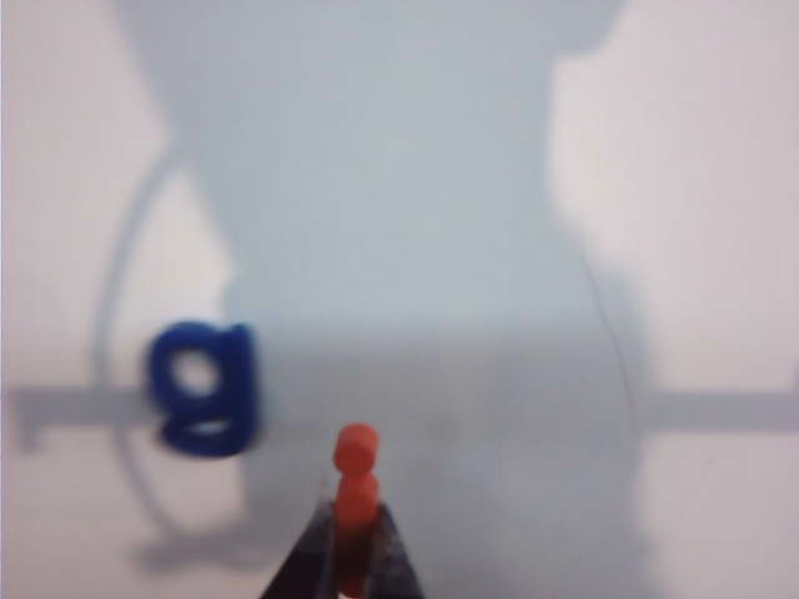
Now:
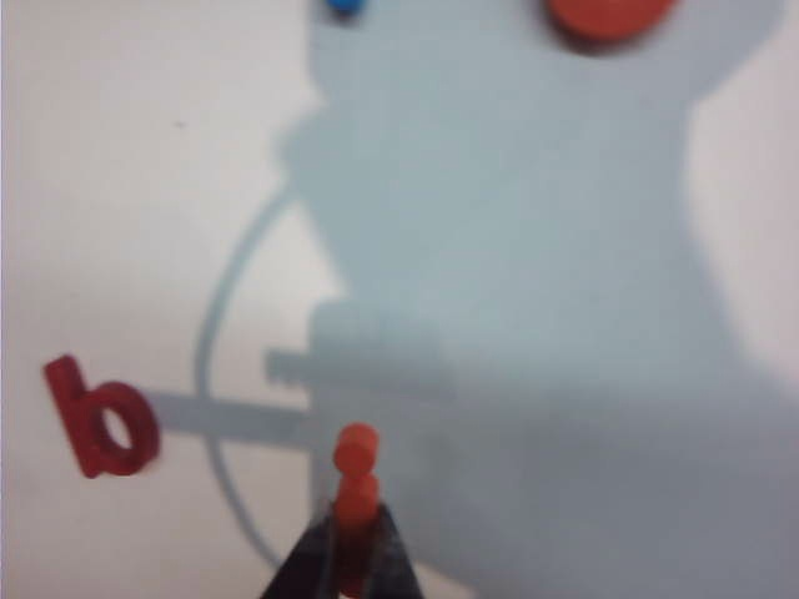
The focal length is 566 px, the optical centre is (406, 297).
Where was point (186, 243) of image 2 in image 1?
out of view
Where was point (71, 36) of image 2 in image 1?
out of view
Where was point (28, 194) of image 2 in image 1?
out of view
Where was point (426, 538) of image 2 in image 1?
out of view
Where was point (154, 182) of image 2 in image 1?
out of view
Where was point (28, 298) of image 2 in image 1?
out of view
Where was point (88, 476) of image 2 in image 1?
out of view
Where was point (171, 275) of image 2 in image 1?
out of view
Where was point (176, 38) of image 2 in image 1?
out of view
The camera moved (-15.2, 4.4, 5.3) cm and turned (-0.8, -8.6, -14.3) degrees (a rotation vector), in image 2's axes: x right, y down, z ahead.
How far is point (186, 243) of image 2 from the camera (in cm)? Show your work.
In image 1: out of view, so can't triangulate
Estimated depth ≈ 12.7 cm
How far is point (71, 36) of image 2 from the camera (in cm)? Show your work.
In image 1: out of view, so can't triangulate
Estimated depth ≈ 12.0 cm
